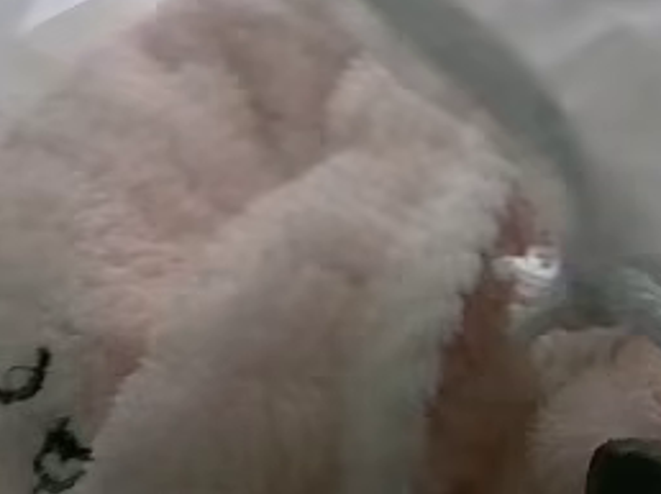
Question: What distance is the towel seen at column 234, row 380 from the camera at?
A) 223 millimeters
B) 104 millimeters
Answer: B)

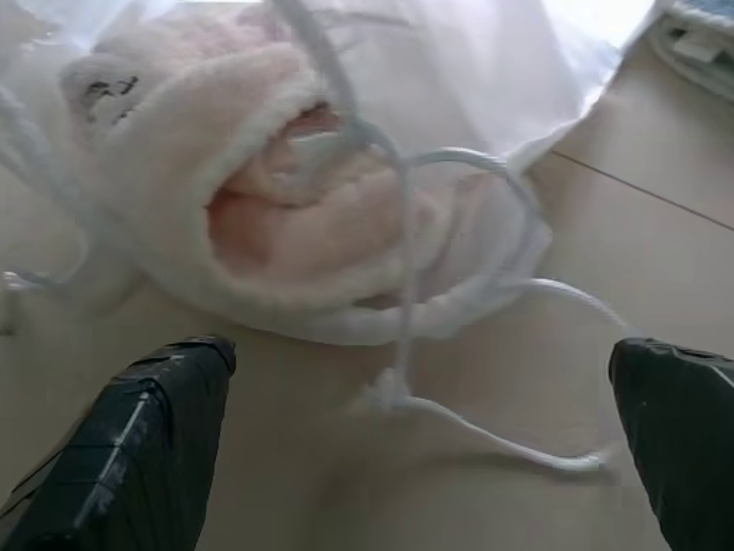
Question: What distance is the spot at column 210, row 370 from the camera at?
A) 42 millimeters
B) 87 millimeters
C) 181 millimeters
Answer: B)

